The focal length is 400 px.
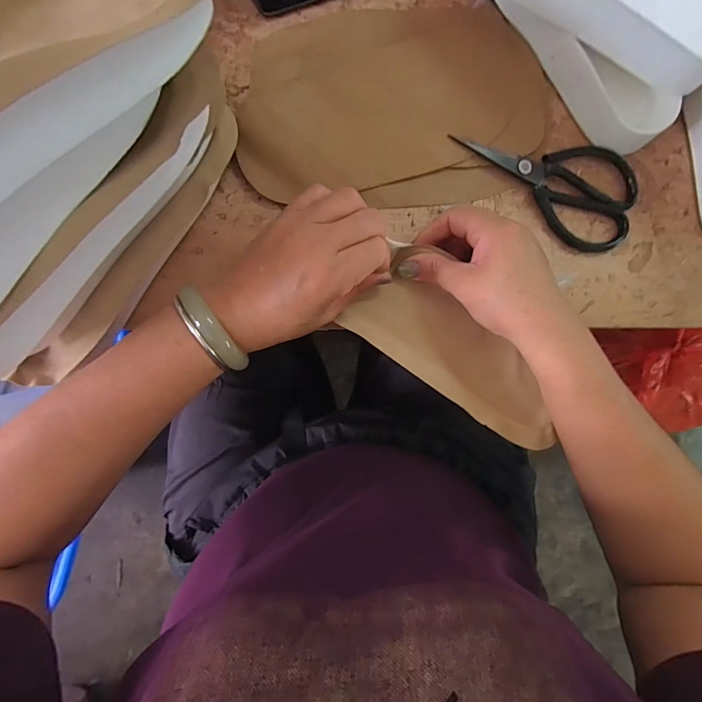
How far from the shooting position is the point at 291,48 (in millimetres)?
324

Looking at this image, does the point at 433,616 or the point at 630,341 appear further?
the point at 630,341

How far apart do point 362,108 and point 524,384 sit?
0.264m

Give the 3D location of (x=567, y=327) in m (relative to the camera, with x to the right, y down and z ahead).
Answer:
(0.143, -0.016, 0.263)

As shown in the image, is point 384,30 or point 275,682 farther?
point 384,30

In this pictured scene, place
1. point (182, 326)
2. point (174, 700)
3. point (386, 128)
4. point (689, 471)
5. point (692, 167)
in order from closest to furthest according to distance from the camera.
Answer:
point (174, 700) → point (182, 326) → point (689, 471) → point (386, 128) → point (692, 167)

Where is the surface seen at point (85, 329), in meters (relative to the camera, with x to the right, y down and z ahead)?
(-0.186, -0.016, 0.275)

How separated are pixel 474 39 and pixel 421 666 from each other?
17.53 inches

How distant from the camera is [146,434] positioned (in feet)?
0.861

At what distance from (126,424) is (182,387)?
0.130 feet

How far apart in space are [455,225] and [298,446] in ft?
0.875

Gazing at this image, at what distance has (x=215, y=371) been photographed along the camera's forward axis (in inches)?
10.39

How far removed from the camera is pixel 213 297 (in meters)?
0.254

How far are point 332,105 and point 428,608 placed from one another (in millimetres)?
349

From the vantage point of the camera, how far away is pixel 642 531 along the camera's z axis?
283 mm

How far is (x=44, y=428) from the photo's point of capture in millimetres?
230

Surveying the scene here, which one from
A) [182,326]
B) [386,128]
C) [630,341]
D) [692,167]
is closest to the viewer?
[182,326]

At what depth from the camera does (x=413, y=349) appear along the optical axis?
0.303 metres

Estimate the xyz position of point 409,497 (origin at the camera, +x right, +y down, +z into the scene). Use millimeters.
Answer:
(44, 111, 305)

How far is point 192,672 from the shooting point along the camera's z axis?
168mm

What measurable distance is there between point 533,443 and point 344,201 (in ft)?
0.772

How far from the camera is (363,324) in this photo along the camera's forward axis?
0.298 meters

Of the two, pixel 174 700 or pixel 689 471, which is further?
pixel 689 471
